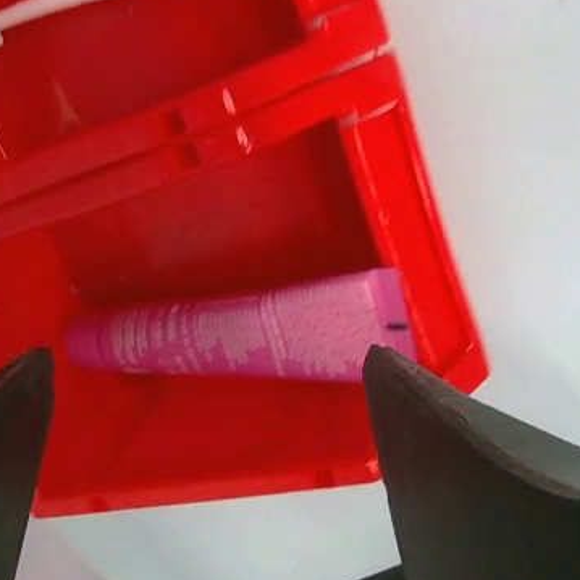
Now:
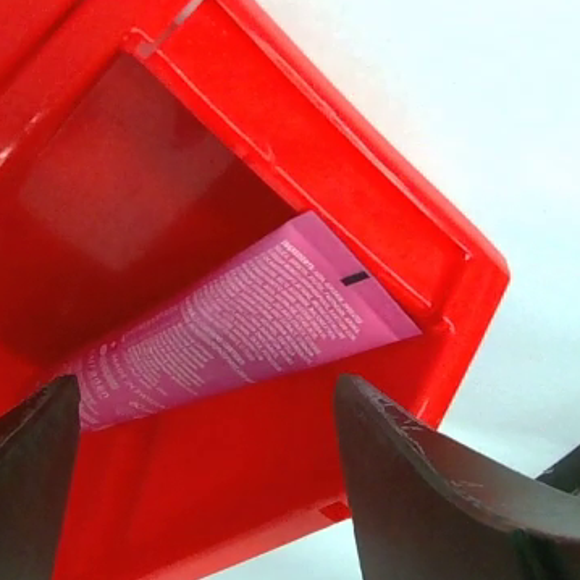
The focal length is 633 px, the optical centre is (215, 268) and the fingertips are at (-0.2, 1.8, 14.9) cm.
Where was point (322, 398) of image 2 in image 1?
[331, 405]
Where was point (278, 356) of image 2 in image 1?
[312, 363]
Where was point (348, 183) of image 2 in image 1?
[421, 262]
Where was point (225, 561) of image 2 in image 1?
[210, 493]
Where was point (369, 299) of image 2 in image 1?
[399, 346]
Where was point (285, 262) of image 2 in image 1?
[356, 296]
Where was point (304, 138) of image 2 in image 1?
[409, 221]
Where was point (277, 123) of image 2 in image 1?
[399, 204]
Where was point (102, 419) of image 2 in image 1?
[141, 362]
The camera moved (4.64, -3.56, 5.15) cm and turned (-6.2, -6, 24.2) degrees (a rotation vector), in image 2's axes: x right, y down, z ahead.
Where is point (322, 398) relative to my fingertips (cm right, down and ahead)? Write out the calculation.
Match in image 1: (331, 405)
Lens distortion: small
With the camera's turn undone = (331, 405) rotated by (6.2, 6, -24.2) degrees = (430, 265)
Disparity in y = 265 - 398 = -133 px
Pixels from centre = 265 - 268 = -3 px
Depth = (focal length · move down - pixels from centre · move ahead) / disparity = (633 · (-3.56) - (-3) · 5.15) / (-133) = (-2253.48 - (-15.45)) / (-133) = -2238.03 / (-133) = 16.8 cm
Right of the camera = (x - centre x) · depth / focal length = (322 - 215) · 16.8 / 633 = 2.8 cm
Down from the camera = (y - centre y) · depth / focal length = (398 - 268) · 16.8 / 633 = 3.5 cm
From the fingertips = (right, down, depth) - fingertips = (2.8, 3.5, 16.8) - (-0.2, 1.8, 14.9) = (3.0, 1.7, 1.9) cm
Would the fingertips close on that exact spot? no
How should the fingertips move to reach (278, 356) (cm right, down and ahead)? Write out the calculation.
Match in image 1: (312, 363)
Lens distortion: small
With the camera's turn undone = (312, 363) rotated by (6.2, 6, -24.2) degrees = (395, 234)
Disparity in y = 234 - 356 = -122 px
Pixels from centre = 234 - 268 = -34 px
Depth = (focal length · move down - pixels from centre · move ahead) / disparity = (633 · (-3.56) - (-34) · 5.15) / (-122) = (-2253.48 - (-175.1)) / (-122) = -2078.38 / (-122) = 17.0 cm
Right of the camera = (x - centre x) · depth / focal length = (278 - 215) · 17.0 / 633 = 1.7 cm
Down from the camera = (y - centre y) · depth / focal length = (356 - 268) · 17.0 / 633 = 2.4 cm
From the fingertips = (right, down, depth) - fingertips = (1.7, 2.4, 17.0) - (-0.2, 1.8, 14.9) = (1.9, 0.6, 2.1) cm
Would the fingertips close on that exact spot? no
